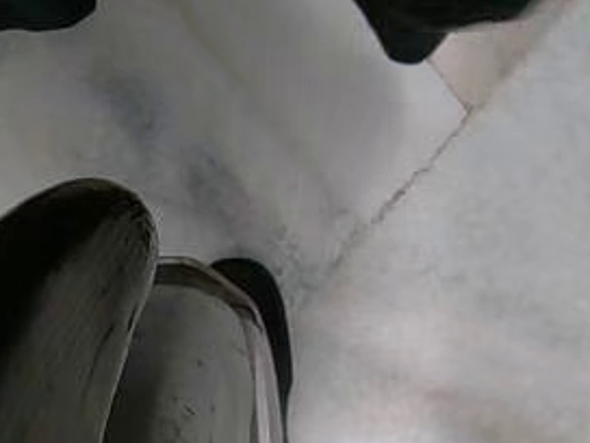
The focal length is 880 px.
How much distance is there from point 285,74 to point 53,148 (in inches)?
6.84

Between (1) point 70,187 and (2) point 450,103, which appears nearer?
(1) point 70,187

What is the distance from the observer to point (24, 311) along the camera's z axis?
71 millimetres

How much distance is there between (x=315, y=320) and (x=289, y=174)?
0.10 meters

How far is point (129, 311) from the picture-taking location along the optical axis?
9.7cm

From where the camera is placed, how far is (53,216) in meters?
0.09

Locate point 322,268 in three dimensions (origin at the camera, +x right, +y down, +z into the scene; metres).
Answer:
(0.020, 0.034, 0.629)

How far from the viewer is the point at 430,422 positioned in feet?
2.05

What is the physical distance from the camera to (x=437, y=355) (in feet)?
2.05

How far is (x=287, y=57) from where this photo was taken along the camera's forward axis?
2.082 feet

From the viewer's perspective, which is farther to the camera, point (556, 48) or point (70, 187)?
point (556, 48)

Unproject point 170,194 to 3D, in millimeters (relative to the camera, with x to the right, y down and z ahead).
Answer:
(-89, -19, 633)

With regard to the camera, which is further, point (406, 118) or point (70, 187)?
point (406, 118)

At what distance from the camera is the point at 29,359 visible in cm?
6.9

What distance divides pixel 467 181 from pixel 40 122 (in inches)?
12.13

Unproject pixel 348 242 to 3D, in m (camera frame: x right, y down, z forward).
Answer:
(0.038, 0.015, 0.629)

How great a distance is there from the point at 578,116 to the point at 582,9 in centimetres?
7.7

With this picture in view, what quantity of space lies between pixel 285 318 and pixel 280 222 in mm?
68

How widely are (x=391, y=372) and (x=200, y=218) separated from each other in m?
0.17

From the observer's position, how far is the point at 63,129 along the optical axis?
63.6 cm

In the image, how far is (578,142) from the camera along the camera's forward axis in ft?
2.07
